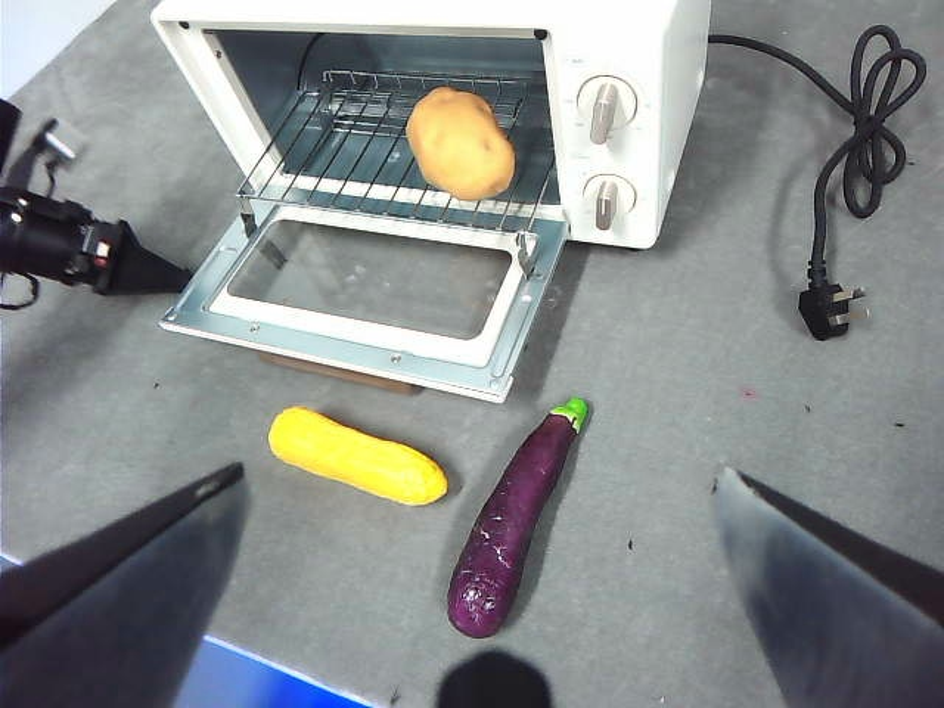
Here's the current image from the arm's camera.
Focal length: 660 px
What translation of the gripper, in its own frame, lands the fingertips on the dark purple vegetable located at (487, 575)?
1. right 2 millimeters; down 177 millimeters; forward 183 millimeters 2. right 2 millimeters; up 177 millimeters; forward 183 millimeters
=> 1. right 2 millimeters; down 177 millimeters; forward 183 millimeters
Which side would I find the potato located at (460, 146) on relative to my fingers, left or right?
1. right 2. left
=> 2. left
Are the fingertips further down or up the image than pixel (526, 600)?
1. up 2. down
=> 1. up
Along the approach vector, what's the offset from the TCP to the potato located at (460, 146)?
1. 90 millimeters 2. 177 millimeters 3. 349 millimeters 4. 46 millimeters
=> 3. 349 millimeters
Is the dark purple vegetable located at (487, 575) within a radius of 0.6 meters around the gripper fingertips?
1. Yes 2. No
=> 1. Yes
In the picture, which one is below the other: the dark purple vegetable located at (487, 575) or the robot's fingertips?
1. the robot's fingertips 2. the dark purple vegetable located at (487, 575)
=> 2. the dark purple vegetable located at (487, 575)
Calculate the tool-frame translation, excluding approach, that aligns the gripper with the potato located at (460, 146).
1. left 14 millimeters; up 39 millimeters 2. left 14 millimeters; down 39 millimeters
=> 1. left 14 millimeters; up 39 millimeters
